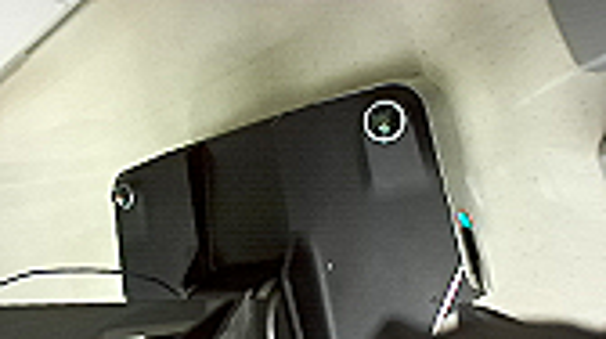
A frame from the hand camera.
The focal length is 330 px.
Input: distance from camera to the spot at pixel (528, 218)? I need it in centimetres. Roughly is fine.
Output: I'd estimate 61 centimetres.
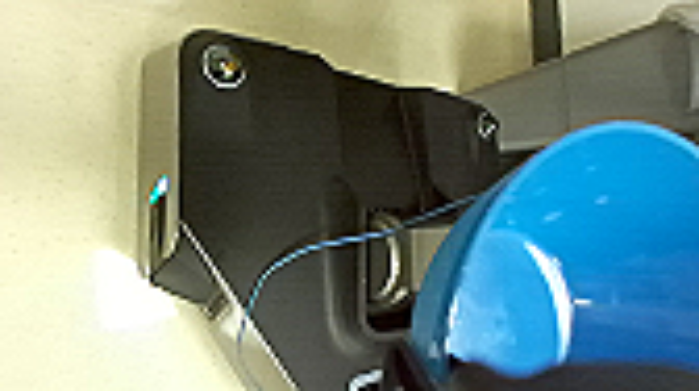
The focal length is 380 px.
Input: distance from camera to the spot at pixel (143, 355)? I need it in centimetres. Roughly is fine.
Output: I'd estimate 68 centimetres.
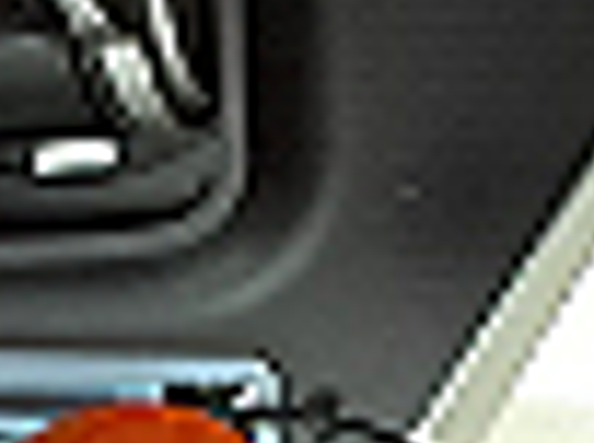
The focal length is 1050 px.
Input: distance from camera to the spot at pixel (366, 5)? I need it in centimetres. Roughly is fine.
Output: I'd estimate 43 centimetres.
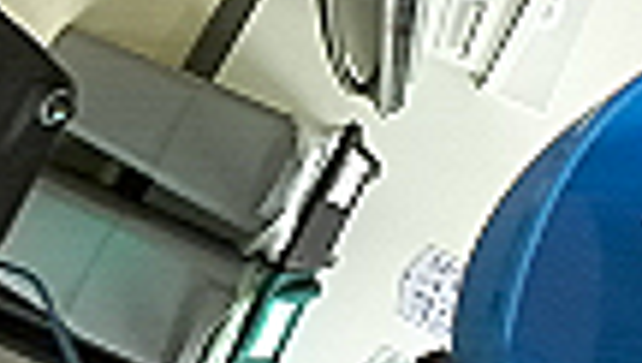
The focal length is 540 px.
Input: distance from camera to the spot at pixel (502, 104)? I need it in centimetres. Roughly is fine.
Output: I'd estimate 143 centimetres.
